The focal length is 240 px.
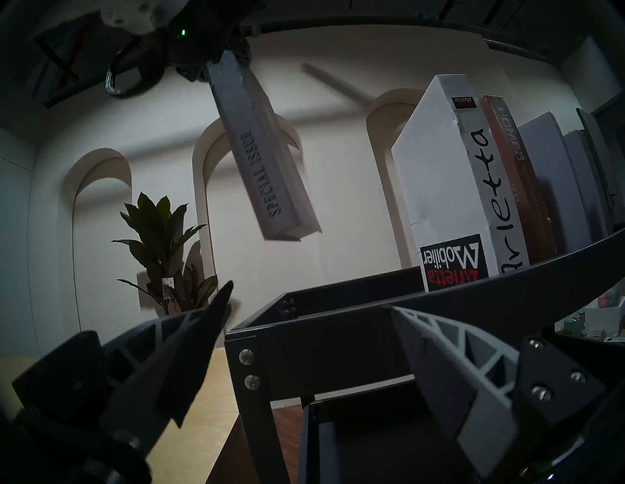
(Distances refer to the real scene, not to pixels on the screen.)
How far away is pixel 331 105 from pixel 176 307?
1763 millimetres

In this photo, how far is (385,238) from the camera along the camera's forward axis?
1580mm

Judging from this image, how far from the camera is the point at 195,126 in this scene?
5.471 ft

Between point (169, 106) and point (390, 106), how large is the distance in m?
1.83

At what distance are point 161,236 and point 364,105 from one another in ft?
5.49

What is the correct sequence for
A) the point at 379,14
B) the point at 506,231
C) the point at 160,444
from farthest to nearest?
the point at 379,14 → the point at 160,444 → the point at 506,231

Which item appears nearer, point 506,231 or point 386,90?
point 506,231

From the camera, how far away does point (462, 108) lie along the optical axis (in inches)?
8.43

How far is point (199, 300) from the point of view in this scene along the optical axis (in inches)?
56.51

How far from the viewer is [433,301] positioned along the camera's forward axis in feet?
0.58

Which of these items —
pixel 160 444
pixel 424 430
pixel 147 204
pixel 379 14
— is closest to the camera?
pixel 160 444

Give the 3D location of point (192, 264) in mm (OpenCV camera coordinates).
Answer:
(-763, 141, 1520)

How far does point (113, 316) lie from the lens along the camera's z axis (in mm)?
1635

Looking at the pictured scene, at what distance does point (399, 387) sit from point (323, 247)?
1124 mm

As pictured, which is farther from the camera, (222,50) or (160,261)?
(160,261)

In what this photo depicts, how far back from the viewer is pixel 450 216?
0.26m

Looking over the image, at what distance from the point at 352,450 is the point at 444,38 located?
3.05 meters

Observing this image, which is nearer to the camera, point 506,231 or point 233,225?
point 506,231

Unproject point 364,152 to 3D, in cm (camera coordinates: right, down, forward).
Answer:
(39.1, -65.2, 166.2)

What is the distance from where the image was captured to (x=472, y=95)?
0.22 metres

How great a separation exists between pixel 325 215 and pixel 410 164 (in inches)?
49.82

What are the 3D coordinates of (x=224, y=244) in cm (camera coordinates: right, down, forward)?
(-62.8, 1.0, 175.0)

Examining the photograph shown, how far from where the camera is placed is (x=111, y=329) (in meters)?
1.62
